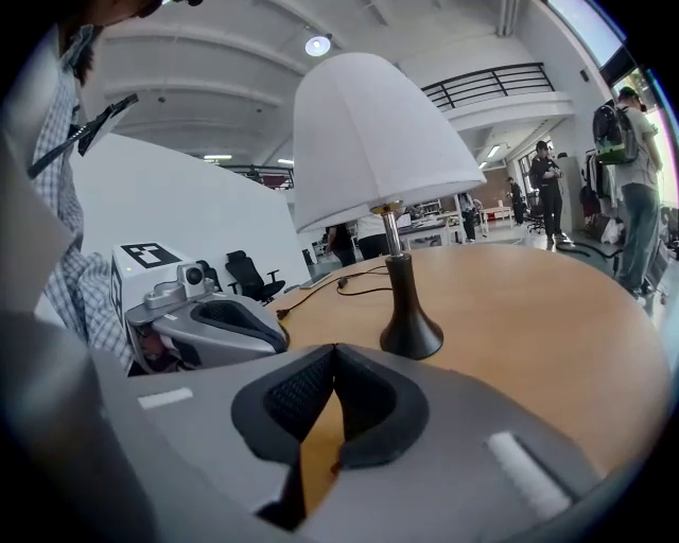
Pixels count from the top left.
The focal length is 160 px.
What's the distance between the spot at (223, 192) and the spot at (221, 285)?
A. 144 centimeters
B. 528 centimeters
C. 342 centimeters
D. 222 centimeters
A

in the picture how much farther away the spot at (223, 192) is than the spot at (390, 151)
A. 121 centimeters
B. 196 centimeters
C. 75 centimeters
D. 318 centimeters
B

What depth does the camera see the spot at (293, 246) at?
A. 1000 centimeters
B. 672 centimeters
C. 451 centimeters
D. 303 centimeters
D

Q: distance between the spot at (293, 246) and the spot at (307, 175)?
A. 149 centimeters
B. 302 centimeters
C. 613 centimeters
B

